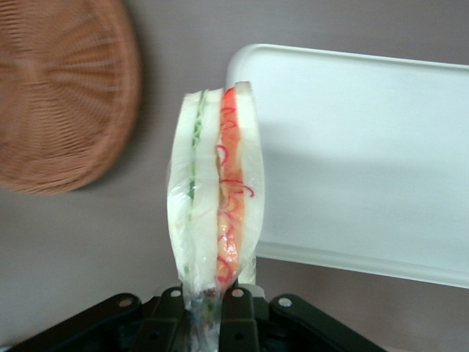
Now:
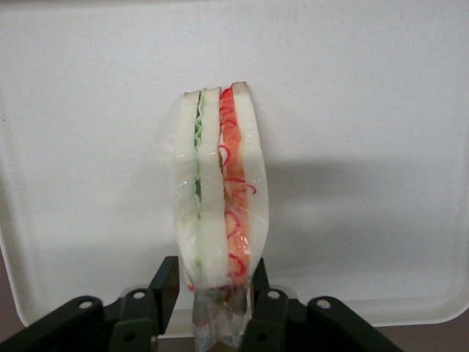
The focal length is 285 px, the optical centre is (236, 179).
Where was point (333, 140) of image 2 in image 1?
[439, 163]
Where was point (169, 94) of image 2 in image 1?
[346, 117]
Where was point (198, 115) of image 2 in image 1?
moved
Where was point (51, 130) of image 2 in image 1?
[267, 125]
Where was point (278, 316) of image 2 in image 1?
on the gripper
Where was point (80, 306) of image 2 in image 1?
on the gripper
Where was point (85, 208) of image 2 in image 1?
[271, 175]
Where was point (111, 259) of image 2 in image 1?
[277, 209]
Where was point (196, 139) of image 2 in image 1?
moved
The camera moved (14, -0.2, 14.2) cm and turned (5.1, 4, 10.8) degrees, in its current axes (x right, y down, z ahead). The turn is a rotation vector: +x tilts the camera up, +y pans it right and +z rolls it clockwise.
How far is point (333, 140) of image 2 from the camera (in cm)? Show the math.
In image 1: (439, 163)
Lens distortion: small
Without the rotation = (439, 163) rotated by (-5.1, -4, -10.8) degrees = (405, 154)
Disparity in x = 405 - 333 = 72 px
Pixels from centre = 405 - 236 = 169 px
Depth = (focal length * move right - pixels from centre * move ahead) / disparity = (285 * 14 - 169 * 14.2) / 72 = (3990 - 2399.8) / 72 = 1590.2 / 72 = 22.1 cm
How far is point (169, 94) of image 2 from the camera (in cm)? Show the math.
In image 1: (346, 117)
Lens distortion: small
Without the rotation = (346, 117) rotated by (-5.1, -4, -10.8) degrees = (312, 127)
Disparity in x = 312 - 169 = 143 px
Pixels from centre = 312 - 236 = 76 px
Depth = (focal length * move right - pixels from centre * move ahead) / disparity = (285 * 14 - 76 * 14.2) / 143 = (3990 - 1079.2) / 143 = 2910.8 / 143 = 20.4 cm
